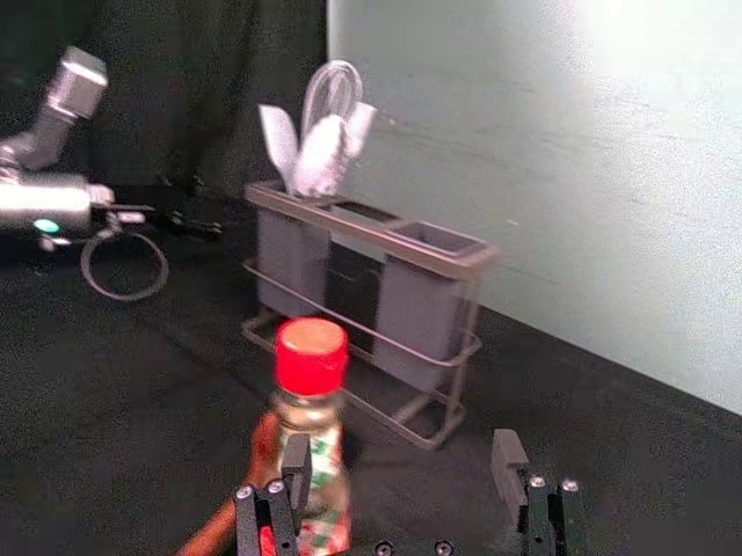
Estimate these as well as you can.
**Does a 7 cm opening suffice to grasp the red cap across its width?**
yes

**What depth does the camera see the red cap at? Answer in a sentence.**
That's 19.8 cm.

